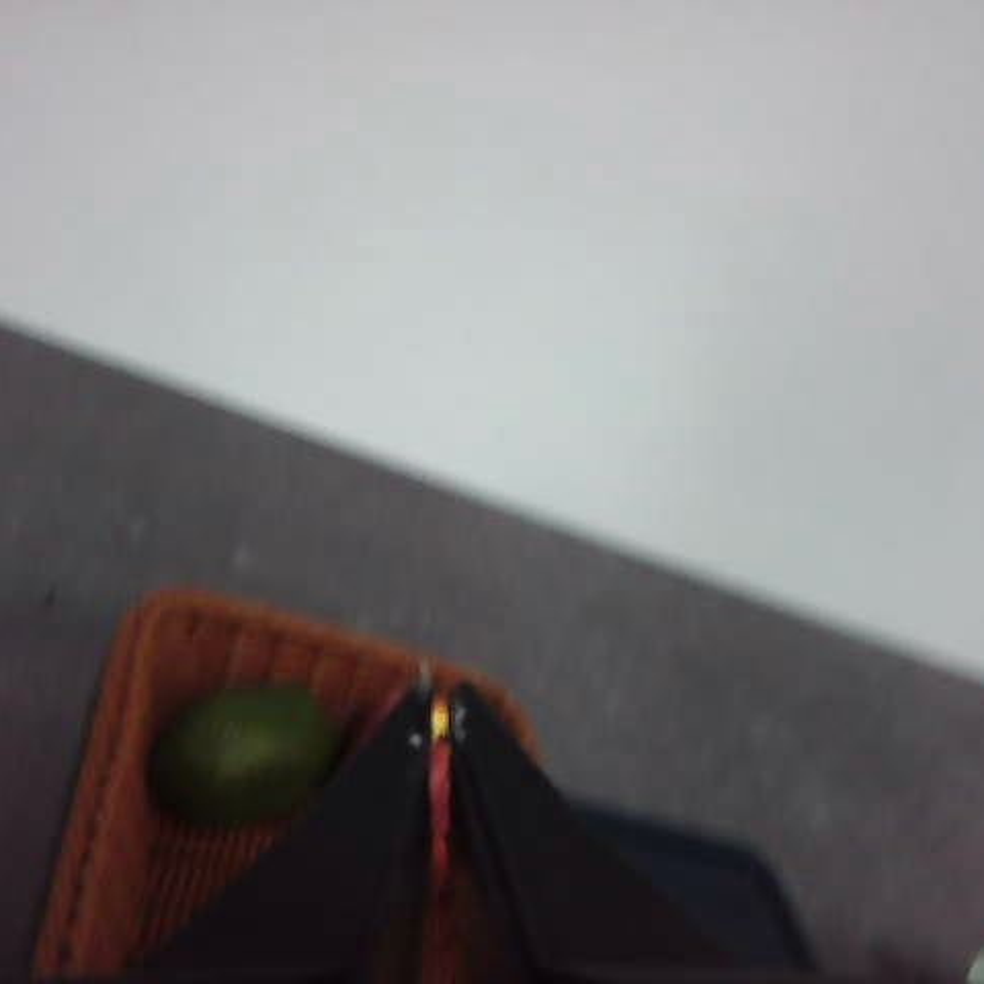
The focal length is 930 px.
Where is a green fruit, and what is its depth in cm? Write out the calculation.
Position in the image: (242, 753)
Opposite edges: (147, 767), (337, 747)
Size in pixels = sqrt((337 - 147)^2 + (767 - 747)^2) = 191 px
Physical size: about 7.6 cm
Depth = focal length * physical size / size in pixels = 930 * 7.6 / 191 = 37.0 cm
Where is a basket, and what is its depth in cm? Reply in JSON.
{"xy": [126, 802], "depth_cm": 33.0}
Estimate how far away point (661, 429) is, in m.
0.78
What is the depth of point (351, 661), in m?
0.44
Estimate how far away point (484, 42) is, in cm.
60.6
